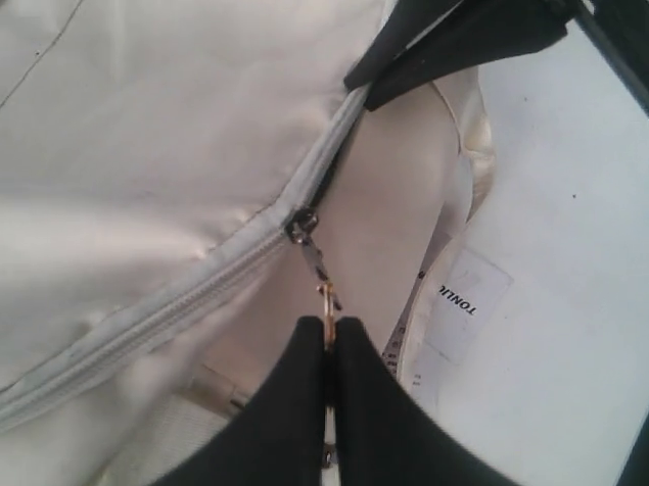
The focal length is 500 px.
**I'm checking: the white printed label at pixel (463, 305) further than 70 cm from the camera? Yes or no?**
No

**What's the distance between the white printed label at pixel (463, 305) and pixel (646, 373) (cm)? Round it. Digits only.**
11

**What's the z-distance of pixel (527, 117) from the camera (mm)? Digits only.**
373

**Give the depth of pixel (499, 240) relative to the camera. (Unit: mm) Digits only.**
333

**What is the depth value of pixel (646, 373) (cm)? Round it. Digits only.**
30

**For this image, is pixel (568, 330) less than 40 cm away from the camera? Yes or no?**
Yes

